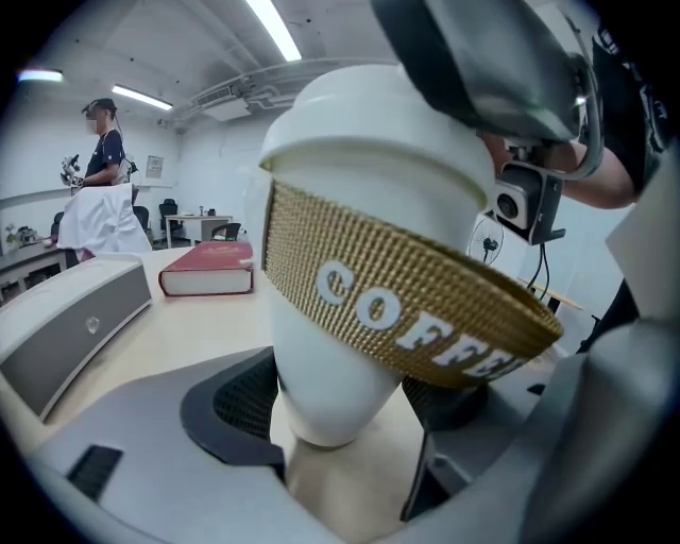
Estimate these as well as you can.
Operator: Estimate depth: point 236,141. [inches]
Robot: 99.1 in
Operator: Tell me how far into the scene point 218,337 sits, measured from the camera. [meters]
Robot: 0.169 m
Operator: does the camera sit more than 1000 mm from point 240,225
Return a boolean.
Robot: true
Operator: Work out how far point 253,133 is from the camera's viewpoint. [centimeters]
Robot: 244.6 cm
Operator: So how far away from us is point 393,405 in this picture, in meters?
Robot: 0.125 m
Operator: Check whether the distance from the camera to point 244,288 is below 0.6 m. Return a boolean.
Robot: true
